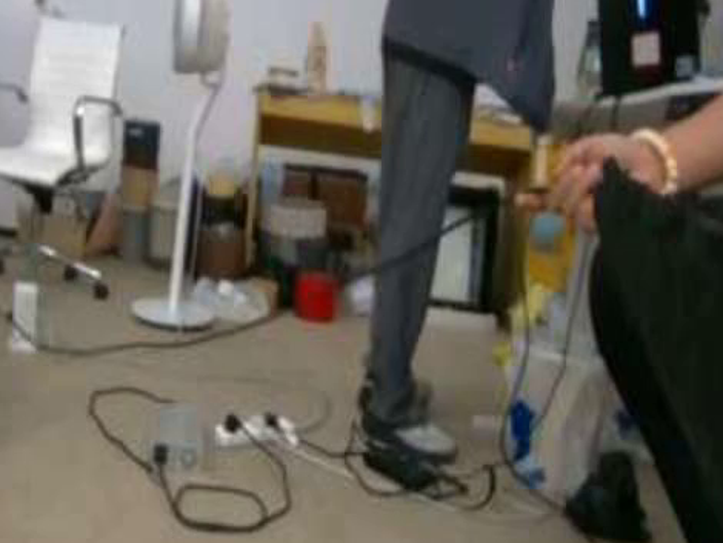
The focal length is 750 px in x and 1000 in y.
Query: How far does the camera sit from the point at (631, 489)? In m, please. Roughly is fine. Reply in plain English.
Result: About 1.7 m from the camera.
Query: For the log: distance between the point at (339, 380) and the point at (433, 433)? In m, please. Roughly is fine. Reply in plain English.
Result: Looks like 0.5 m.
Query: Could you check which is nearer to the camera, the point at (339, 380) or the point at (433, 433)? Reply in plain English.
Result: Looks like the point at (433, 433).
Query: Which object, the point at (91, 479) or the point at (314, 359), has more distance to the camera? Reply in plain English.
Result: Looks like the point at (314, 359).
